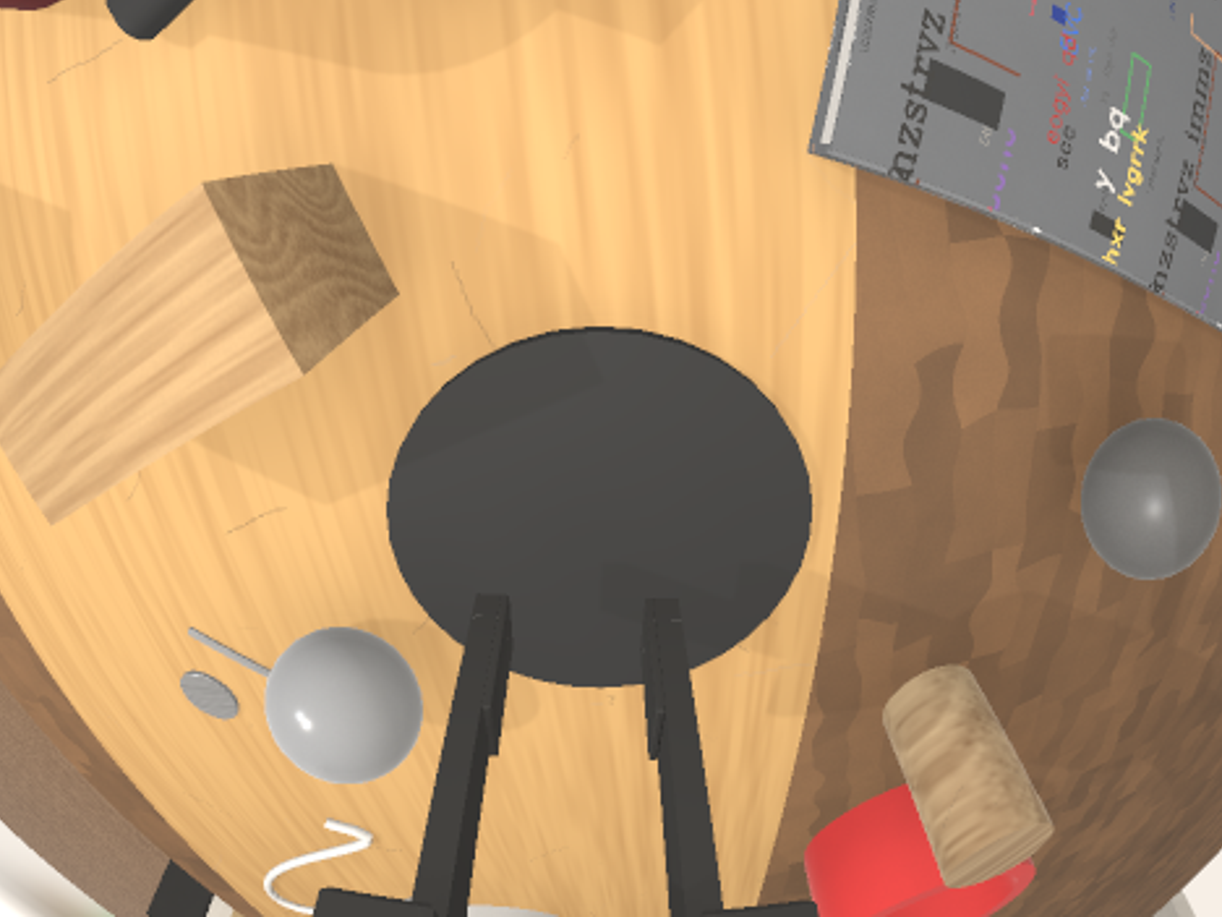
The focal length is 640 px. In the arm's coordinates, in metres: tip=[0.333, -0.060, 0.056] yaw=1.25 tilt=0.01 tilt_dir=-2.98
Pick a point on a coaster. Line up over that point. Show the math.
Coaster: pixel (599, 500)
Going straight down, the gripper lands at: (579, 550)
Gap right in the image: about 0.004 m
Gap up in the image: about 0.014 m
Image right, in the arm's axes = (cos(yaw), sin(yaw)) = (cos(1.25), sin(1.25)) = (0.315, 0.949)
Image up, in the arm's axes = (-sin(yaw), cos(yaw)) = (-0.949, 0.315)
Move = gap right * image right + gap up * image up = 0.004 * (0.315, 0.949) + 0.014 * (-0.949, 0.315) = (-0.012, 0.008) m
New position = tip + move = (0.333, -0.060) + (-0.012, 0.008) = (0.321, -0.052) m
Length of the move = sqrt((-0.012)^2 + 0.008^2) = 0.014 m
Lined up to begin with (within 0.02 m)? 0.014 < 0.02, so yes
